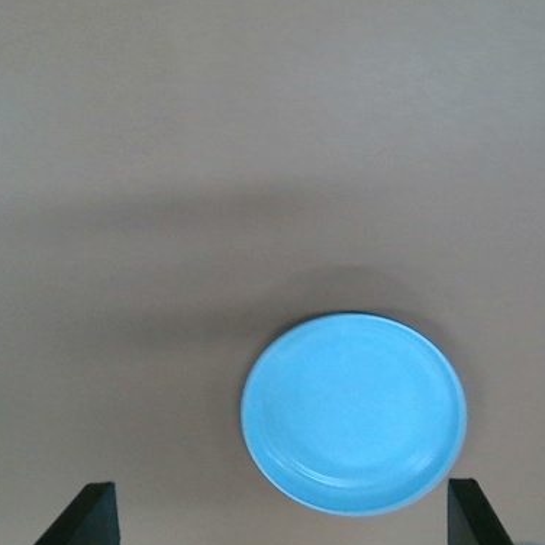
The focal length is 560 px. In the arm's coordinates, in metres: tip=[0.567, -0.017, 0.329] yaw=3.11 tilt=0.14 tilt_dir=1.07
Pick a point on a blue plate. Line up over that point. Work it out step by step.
Blue plate: at (355, 412)
Spot straight below the gripper: (327, 262)
Gap right in the picture ~ 0.025 m
Gap up in the picture ~ -0.139 m
Picture right, in the arm's axes = (cos(yaw), sin(yaw)) = (cos(3.11), sin(3.11)) = (-1.000, 0.032)
Picture up, in the arm's axes = (-sin(yaw), cos(yaw)) = (-0.032, -1.000)
Move = gap right * picture right + gap up * picture up = 0.025 * (-1.000, 0.032) + (-0.139) * (-0.032, -1.000) = (-0.021, 0.140) m
Goal = tip + move = (0.567, -0.017) + (-0.021, 0.140) = (0.546, 0.123) m
Distance to move = sqrt((-0.021)**2 + 0.140**2) = 0.142 m
Lined up to begin with (within 0.02 m)? 0.142 >= 0.02, so no
